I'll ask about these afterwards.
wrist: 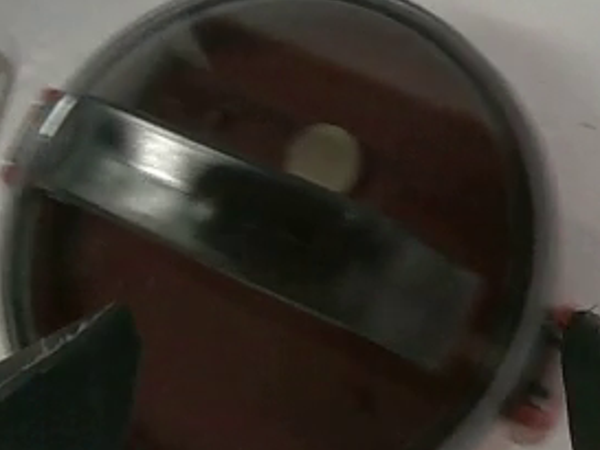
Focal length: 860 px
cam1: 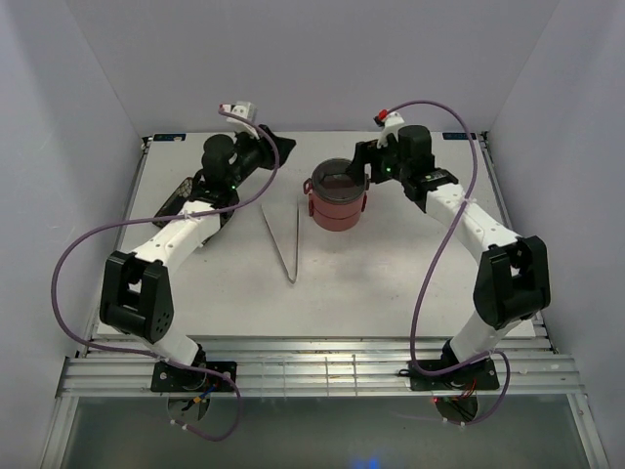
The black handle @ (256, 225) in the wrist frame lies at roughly 18 cm from the camera.
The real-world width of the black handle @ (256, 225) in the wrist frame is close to 2 cm.
